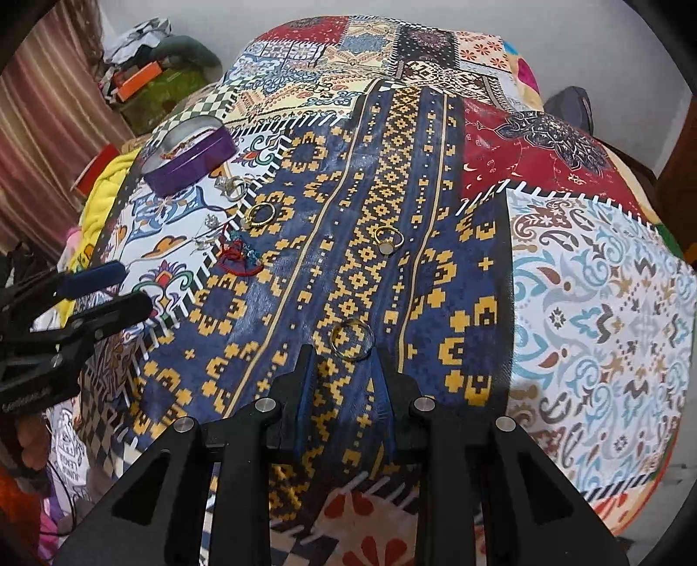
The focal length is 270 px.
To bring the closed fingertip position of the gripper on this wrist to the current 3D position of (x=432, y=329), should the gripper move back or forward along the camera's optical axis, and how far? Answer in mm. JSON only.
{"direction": "back", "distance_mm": 19}

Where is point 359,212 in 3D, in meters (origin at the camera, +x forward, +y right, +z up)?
(0.172, 0.013, 0.049)

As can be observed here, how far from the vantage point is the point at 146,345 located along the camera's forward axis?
0.407 feet

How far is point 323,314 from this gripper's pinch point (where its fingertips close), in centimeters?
2.8

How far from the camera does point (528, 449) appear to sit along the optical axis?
0.050 metres

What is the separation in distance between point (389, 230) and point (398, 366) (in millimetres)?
87

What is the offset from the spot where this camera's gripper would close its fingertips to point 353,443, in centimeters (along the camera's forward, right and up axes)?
(-2.8, 0.5, -3.0)

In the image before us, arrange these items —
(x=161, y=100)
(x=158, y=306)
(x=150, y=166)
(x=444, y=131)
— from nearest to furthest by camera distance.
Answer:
(x=158, y=306) → (x=444, y=131) → (x=150, y=166) → (x=161, y=100)

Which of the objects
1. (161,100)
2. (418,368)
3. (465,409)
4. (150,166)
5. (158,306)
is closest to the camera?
(465,409)

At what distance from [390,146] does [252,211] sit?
0.119 meters

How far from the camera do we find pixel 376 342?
12.9 centimetres

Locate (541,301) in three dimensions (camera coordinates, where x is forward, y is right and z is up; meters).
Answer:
(0.082, 0.077, -0.005)

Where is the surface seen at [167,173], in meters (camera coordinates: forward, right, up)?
(0.198, -0.162, 0.107)

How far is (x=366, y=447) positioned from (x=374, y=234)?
0.120m

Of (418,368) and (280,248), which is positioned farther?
(280,248)

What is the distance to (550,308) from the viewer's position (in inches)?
3.14

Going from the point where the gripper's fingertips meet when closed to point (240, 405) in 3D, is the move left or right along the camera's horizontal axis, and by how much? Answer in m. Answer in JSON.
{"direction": "left", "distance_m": 0.048}

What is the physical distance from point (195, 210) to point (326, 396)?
18.3cm

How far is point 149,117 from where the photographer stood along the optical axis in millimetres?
1087

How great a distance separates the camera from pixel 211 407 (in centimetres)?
11.2

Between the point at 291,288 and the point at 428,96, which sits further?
the point at 428,96

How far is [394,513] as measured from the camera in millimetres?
77

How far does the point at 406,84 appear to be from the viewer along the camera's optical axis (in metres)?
0.240

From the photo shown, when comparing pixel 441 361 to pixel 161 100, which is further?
pixel 161 100

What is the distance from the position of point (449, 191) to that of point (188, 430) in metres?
0.190

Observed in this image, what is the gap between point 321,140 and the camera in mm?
203

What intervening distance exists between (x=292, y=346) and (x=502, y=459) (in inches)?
4.24
